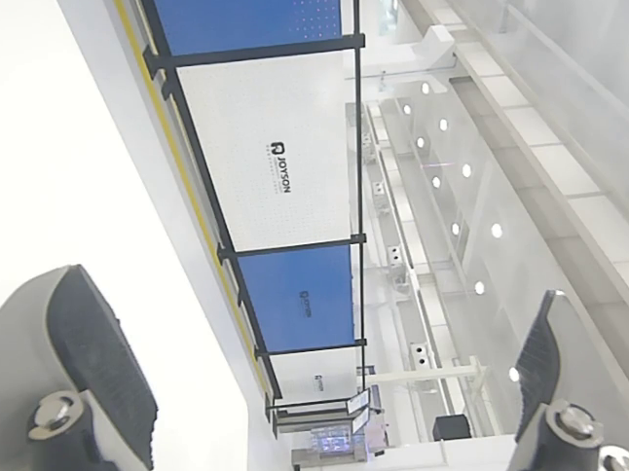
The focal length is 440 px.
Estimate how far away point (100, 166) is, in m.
0.438
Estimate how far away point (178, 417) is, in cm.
58.1
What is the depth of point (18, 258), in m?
0.307
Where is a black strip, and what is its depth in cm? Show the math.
Pixel: (343, 43)
Edges: (158, 64), (365, 40)
Size in the image = √((365 − 158)² + (64 − 40)²) = 208 px
Actual size ≈ 103.8 cm
Distance = focal length × actual size ÷ size in the image = 440 × 103.8 ÷ 208 = 219.6 cm
